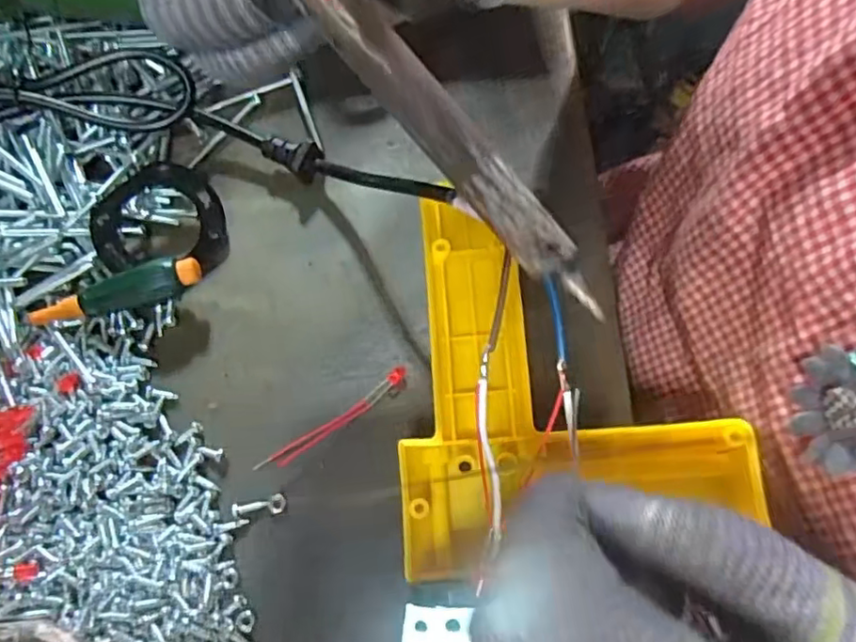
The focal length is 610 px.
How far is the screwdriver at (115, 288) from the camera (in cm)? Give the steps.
Edges: (33, 326), (201, 266)
True span parallel to the image plane ≈ 7.6 cm
Span in pixels = √((201 - 33)² + (326 - 266)²) = 178 px
Distance from the camera = focal length · true span / span in pixels = 610 · 7.6 / 178 = 26.0 cm
